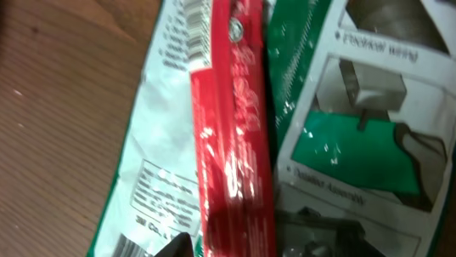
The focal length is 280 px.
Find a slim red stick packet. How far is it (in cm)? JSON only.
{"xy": [224, 20], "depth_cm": 9.4}
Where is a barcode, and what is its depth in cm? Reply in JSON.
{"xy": [198, 52], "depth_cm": 9.8}
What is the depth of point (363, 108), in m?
0.09
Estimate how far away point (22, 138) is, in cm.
15.2
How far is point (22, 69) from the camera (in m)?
0.15
